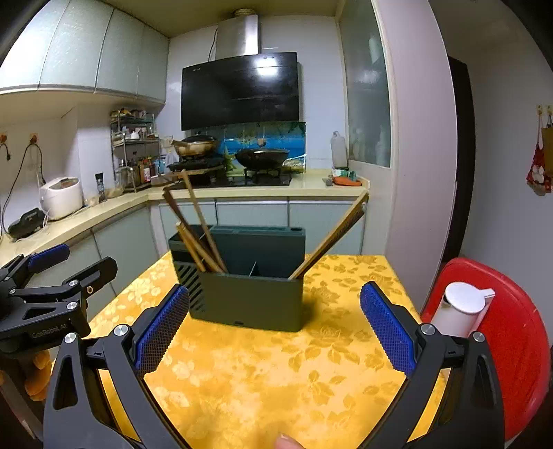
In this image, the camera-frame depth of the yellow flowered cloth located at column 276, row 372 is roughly 9.8 inches.
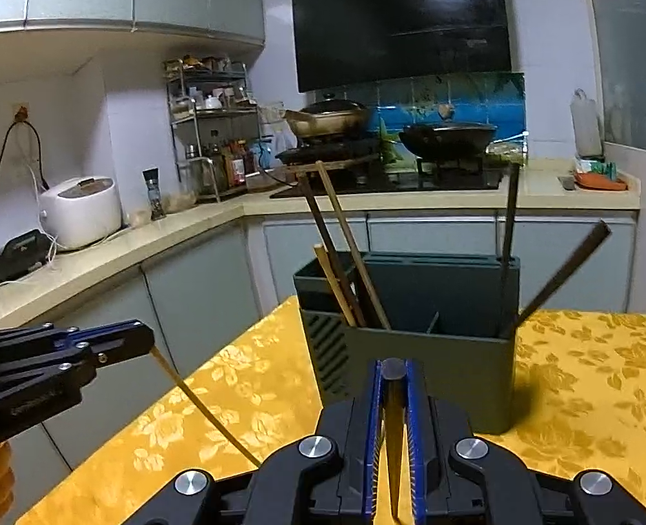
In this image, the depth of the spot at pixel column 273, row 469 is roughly 2.7 inches.
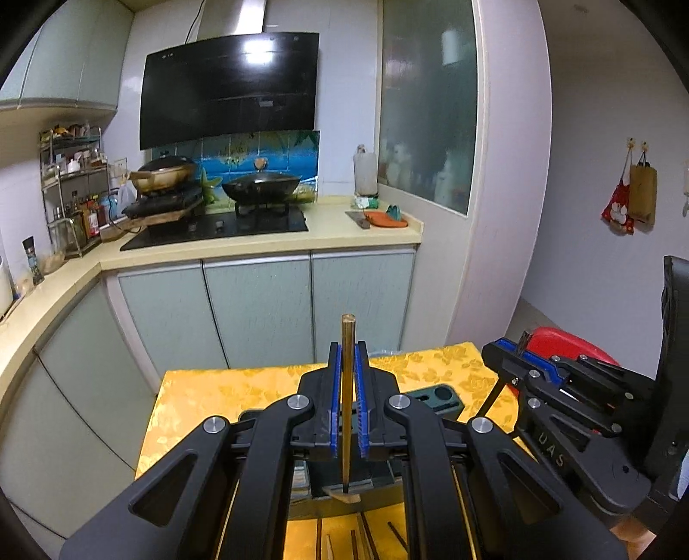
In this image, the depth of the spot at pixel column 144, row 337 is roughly 32.6 inches.
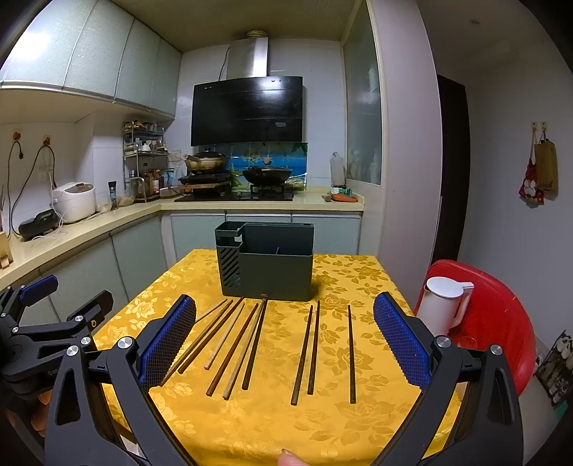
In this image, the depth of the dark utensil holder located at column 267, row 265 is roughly 18.0 inches.
